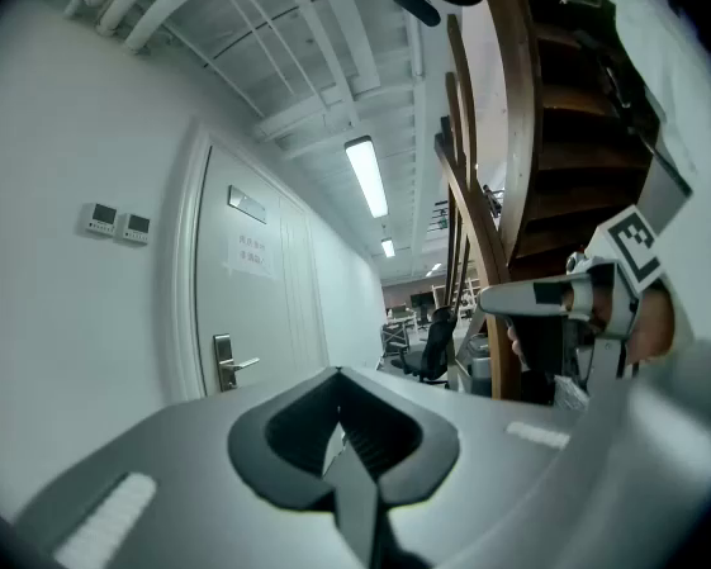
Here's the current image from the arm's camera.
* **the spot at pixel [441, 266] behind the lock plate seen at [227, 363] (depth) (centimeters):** 379.3
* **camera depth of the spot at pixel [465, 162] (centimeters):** 107.8
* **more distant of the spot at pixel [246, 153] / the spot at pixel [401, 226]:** spot at pixel [401, 226]
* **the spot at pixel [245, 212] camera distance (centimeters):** 80.0
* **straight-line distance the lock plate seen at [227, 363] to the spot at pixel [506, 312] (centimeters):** 76.8
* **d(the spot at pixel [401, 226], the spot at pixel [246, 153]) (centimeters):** 286.5
